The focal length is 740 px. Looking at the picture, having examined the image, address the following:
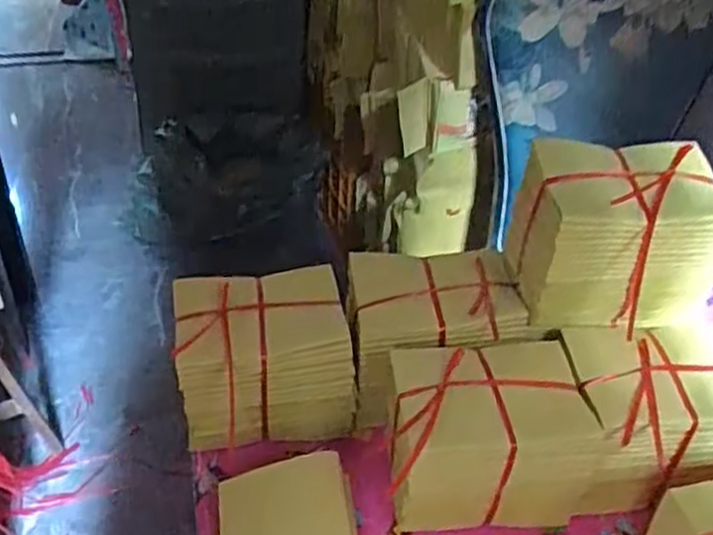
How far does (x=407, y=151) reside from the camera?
58.86 inches

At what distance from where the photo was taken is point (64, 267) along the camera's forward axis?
2137mm

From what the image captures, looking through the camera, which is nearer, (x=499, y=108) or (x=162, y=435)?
(x=499, y=108)

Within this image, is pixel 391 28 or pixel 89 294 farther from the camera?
pixel 89 294

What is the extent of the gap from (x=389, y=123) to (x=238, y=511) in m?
1.209

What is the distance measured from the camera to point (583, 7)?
1241 millimetres

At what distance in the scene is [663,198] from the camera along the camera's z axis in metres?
0.635

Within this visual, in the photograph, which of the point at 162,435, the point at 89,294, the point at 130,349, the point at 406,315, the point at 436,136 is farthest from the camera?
the point at 89,294

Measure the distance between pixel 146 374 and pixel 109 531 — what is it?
1.335 ft

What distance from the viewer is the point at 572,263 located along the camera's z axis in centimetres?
65.1

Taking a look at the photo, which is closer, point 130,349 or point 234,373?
point 234,373

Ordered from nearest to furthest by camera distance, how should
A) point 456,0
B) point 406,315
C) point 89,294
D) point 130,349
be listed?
point 406,315 → point 456,0 → point 130,349 → point 89,294

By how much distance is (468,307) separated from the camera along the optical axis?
0.723m

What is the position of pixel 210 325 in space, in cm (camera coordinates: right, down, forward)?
(-13.6, 5.4, 68.5)

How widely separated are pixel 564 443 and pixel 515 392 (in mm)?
60

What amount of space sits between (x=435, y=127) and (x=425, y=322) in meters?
0.802

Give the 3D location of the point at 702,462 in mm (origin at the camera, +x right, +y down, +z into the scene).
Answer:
(304, 171, 654)

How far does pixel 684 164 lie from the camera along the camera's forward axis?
0.686 m

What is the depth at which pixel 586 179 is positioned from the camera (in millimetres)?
642

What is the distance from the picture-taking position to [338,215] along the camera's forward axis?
6.642 feet

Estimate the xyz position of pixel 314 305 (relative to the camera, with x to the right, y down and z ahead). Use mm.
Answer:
(-40, 37, 715)

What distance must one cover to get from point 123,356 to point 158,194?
502mm

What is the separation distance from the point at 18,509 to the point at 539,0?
1361 mm
